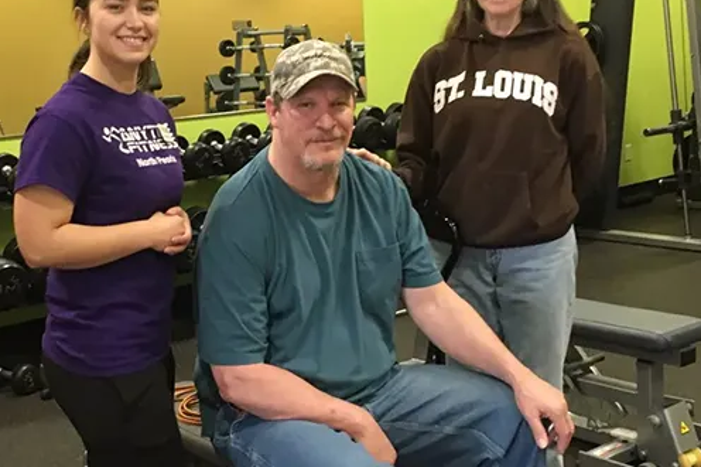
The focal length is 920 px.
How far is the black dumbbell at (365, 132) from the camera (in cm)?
429.7
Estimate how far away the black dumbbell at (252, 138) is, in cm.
399.0
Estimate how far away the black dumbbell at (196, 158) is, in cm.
371.5
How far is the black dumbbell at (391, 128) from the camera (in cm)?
436.3
